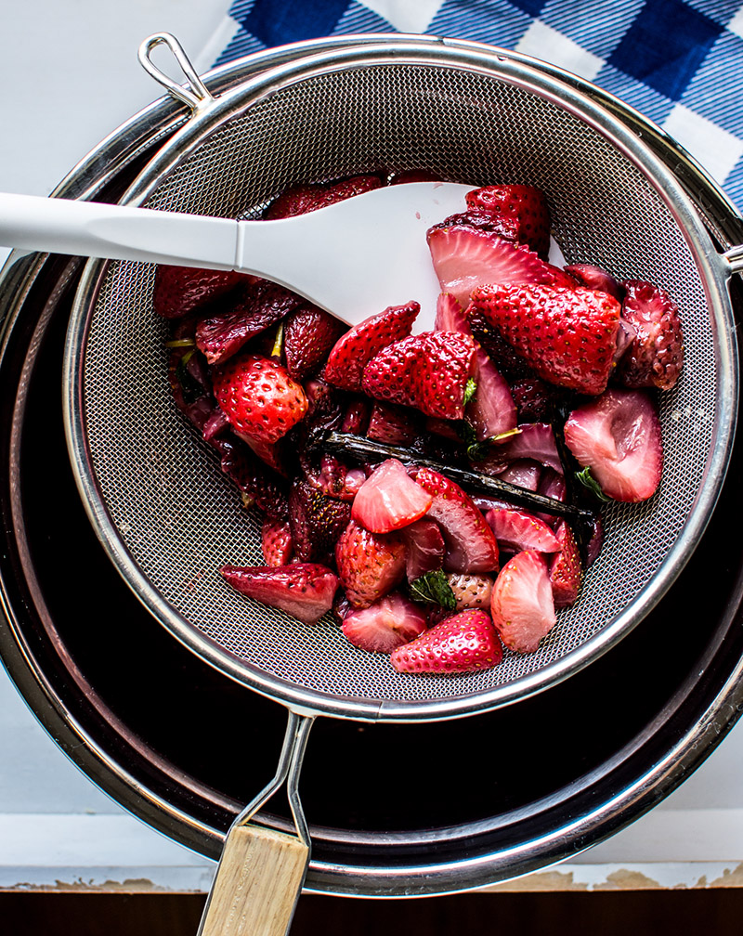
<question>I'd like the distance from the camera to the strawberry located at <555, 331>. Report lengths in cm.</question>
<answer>32.2cm</answer>
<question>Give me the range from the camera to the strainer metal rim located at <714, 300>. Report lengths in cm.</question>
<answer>31.8cm</answer>
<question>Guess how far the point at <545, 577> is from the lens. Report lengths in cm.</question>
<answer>33.5cm</answer>
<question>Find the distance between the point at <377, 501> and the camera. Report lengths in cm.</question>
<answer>33.5cm</answer>
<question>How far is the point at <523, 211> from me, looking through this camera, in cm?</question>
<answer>34.3cm</answer>
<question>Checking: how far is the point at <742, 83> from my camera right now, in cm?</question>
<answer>36.5cm</answer>
